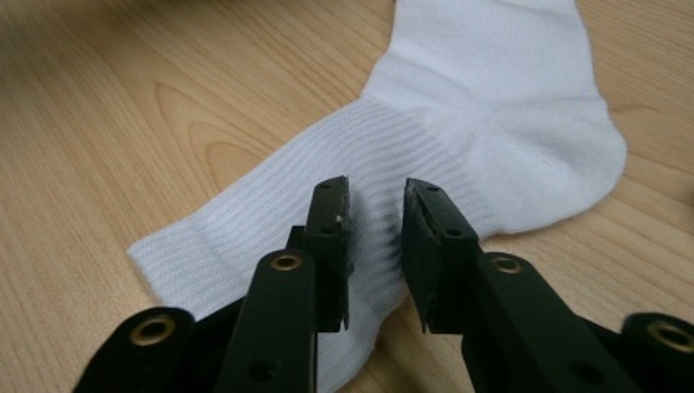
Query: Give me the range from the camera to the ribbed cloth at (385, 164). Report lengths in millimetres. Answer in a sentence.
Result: The ribbed cloth at (385, 164) is at a depth of 110 millimetres.
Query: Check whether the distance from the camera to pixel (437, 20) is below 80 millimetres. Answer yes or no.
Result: no
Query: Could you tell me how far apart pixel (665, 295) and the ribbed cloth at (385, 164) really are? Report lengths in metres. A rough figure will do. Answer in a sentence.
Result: In the real scene, pixel (665, 295) and the ribbed cloth at (385, 164) are separated by 0.09 metres, point to point.
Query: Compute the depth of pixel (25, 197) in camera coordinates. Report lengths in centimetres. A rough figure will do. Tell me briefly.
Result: Pixel (25, 197) appears at a camera distance of 13 centimetres.
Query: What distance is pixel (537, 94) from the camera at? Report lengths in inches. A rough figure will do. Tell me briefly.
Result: The z-distance from the camera to pixel (537, 94) is 5 inches.
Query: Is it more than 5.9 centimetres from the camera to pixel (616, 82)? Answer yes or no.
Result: yes
